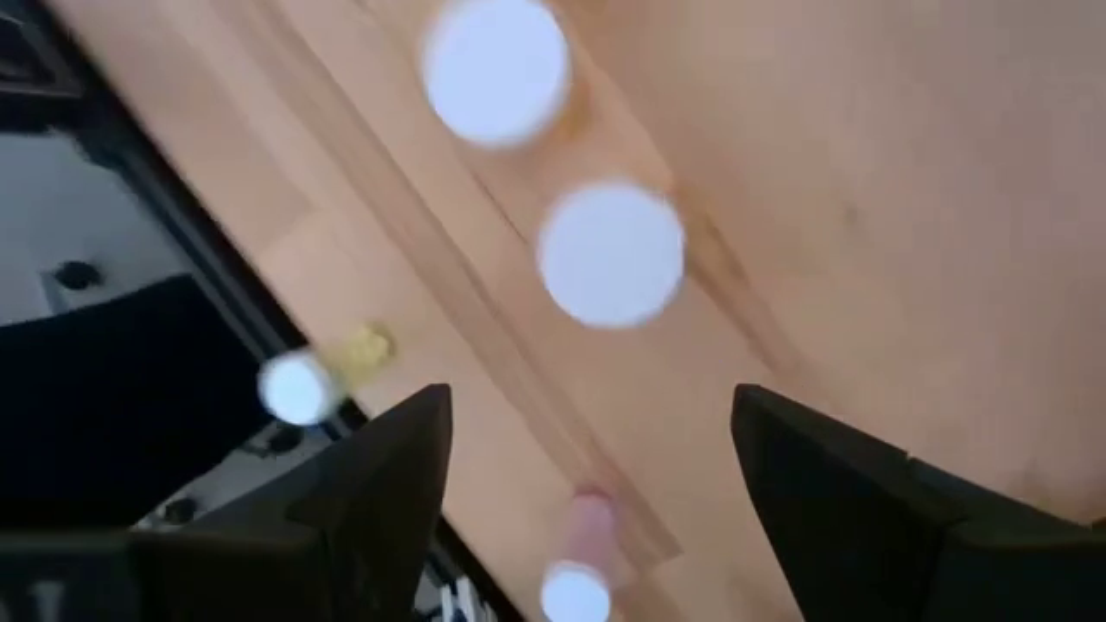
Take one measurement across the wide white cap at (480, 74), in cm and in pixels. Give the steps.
Actual size ≈ 4.5 cm
Edges: (424, 74), (571, 74)
Apparent size = 571 - 424 = 147 px
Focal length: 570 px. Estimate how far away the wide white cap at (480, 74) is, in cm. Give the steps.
Distance from the camera = focal length * actual size / apparent size = 570 * 4.5 / 147 = 17.4 cm
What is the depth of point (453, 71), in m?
0.168
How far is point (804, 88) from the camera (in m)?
0.210
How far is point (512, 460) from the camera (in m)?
0.273
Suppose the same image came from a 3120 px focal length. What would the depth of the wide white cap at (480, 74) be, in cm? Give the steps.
Distance from the camera = focal length * actual size / apparent size = 3120 * 4.5 / 147 = 95.5 cm
